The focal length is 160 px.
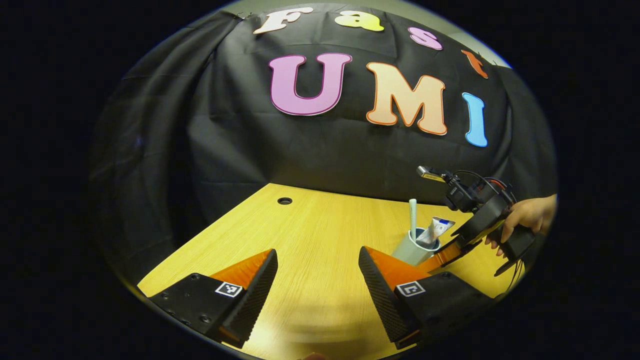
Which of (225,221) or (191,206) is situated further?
(191,206)

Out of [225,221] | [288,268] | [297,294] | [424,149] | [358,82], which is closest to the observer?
[297,294]

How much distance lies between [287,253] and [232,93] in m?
0.687

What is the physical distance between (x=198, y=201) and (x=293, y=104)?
0.708 metres

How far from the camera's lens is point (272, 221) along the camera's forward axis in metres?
0.437

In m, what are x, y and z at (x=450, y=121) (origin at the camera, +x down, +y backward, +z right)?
(-0.289, -0.451, 0.533)

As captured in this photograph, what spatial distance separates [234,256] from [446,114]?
2.872 ft

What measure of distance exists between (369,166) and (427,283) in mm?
556

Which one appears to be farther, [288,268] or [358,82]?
[358,82]

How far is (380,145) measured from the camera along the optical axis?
21.50 inches

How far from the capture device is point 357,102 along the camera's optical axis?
1.596ft

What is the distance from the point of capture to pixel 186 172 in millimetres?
553

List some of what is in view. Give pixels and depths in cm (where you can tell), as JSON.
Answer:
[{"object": "toothpaste", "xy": [434, 231]}, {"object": "yellow desk", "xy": [300, 235], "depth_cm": 39.4}, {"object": "pale blue cup", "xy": [412, 249]}, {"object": "toothbrush", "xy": [413, 214]}]

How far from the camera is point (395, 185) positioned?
1.991 feet

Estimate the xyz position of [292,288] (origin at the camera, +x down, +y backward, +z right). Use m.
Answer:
(0.221, -0.231, -0.054)

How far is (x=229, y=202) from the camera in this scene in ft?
2.273

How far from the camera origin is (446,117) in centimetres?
44.8

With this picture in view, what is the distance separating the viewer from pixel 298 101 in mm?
501
